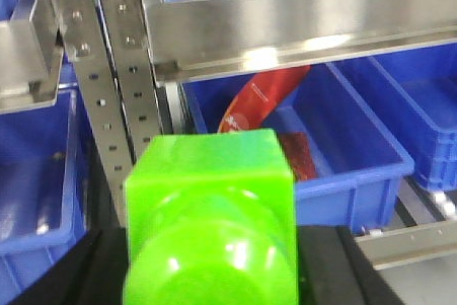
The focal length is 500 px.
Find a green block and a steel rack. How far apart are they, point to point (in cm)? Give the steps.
Green block: at (207, 202), depth ≈ 9.2 cm
Steel rack: at (303, 22), depth ≈ 61.6 cm
Gap across the image ≈ 17.6 cm
Depth gap = 61.6 − 9.2 = 52.4 cm
Straight-line distance = √(gap across the image² + depth gap²) = √(17.6² + 52.4²) = 55.3 cm
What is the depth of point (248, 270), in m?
0.082
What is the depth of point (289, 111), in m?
1.477
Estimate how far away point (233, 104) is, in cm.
128.5
